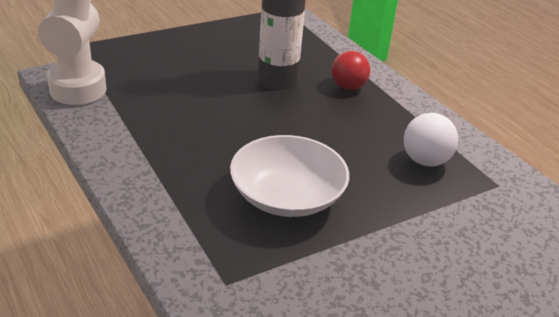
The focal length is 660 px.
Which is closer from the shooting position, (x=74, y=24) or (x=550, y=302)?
(x=550, y=302)

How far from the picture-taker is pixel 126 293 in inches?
57.65

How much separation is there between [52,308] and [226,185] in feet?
2.684

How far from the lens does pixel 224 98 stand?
93.4cm

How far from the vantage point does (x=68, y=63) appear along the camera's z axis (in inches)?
34.18

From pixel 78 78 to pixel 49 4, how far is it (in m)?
1.888

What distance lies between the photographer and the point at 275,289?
0.660 metres

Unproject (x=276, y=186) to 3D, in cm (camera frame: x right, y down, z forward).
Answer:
(-0.4, 3.3, 78.0)

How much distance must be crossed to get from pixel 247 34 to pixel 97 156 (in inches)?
15.39

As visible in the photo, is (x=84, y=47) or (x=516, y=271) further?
(x=84, y=47)

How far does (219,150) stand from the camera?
836 millimetres

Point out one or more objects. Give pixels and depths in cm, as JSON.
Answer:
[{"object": "bowl", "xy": [289, 175], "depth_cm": 79.9}, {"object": "ball", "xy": [430, 139], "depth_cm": 79.5}]

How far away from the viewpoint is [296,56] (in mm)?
942

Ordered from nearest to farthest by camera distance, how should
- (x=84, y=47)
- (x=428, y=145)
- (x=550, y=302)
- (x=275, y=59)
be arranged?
(x=550, y=302), (x=428, y=145), (x=84, y=47), (x=275, y=59)

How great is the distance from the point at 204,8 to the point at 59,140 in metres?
1.909

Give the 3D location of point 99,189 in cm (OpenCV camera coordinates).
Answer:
(-20.8, 3.5, 76.2)

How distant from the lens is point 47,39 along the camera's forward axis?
0.840 meters

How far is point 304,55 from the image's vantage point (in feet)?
3.452
